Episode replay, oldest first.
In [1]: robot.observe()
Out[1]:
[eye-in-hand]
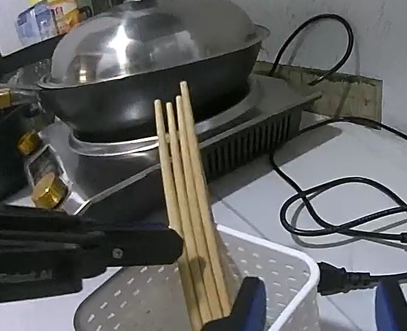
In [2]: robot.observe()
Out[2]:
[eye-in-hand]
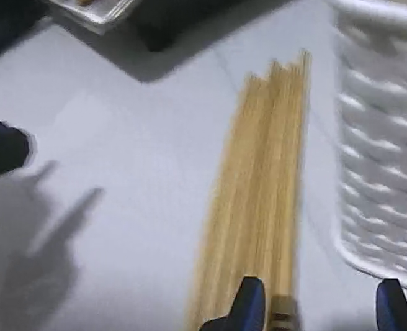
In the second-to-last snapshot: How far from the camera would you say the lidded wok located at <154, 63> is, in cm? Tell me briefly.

About 40.3 centimetres.

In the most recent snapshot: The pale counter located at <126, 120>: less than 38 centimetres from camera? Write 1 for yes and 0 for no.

1

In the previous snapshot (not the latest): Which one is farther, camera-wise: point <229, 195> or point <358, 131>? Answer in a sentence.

Point <358, 131> sits farther back.

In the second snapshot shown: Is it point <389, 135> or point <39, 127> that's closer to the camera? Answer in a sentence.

Point <389, 135> is closer.

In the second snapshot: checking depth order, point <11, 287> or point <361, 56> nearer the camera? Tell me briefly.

Point <361, 56>, by the look of it.

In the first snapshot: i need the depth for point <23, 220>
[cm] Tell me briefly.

Close to 19.3 centimetres.

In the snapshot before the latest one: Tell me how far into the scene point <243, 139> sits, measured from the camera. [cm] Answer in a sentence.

The depth is 47.0 centimetres.

